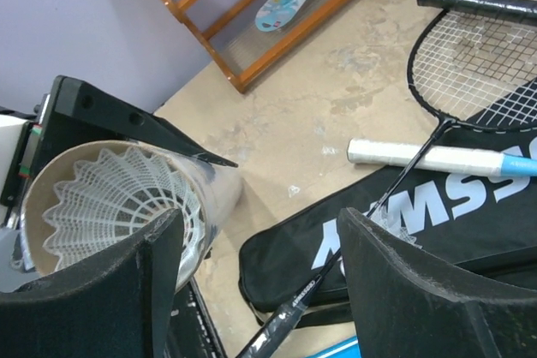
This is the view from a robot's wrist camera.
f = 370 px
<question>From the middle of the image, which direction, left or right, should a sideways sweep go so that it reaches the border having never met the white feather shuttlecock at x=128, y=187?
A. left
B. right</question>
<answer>B.</answer>
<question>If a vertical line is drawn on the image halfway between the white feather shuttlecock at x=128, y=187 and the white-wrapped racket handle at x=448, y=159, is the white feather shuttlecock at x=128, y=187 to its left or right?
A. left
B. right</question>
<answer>A.</answer>
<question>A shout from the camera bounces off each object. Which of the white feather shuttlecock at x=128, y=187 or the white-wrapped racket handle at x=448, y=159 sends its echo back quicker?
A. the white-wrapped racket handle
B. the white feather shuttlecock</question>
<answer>B.</answer>
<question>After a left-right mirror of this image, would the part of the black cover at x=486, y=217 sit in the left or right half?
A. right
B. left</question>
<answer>B.</answer>
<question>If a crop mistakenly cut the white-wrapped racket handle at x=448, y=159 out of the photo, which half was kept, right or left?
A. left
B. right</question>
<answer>A.</answer>
